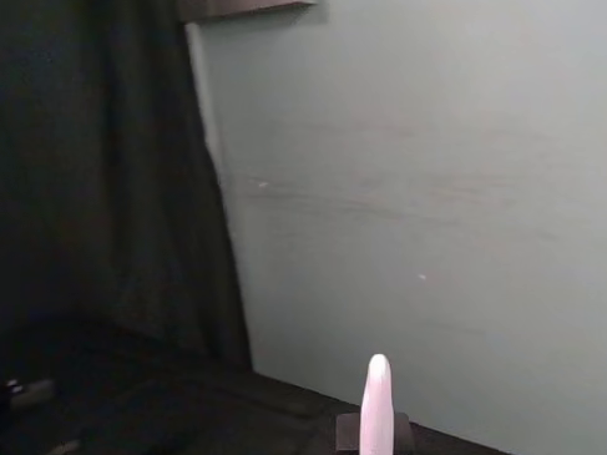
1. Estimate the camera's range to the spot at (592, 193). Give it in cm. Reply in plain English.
Relative to the camera, the spot at (592, 193) sits at a depth of 63 cm.
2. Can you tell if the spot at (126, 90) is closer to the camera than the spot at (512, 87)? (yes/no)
No
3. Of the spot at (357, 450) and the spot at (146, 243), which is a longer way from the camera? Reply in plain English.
From the camera's viewpoint, the farther of the spot at (357, 450) and the spot at (146, 243) is the spot at (146, 243).
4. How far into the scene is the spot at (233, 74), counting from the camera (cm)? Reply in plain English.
In this image, the depth of the spot at (233, 74) is roughly 90 cm.
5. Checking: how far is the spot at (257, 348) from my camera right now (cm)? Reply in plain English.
The depth at the spot at (257, 348) is 110 cm.
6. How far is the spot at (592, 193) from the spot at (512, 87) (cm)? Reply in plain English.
The direct distance between the spot at (592, 193) and the spot at (512, 87) works out to 18 cm.
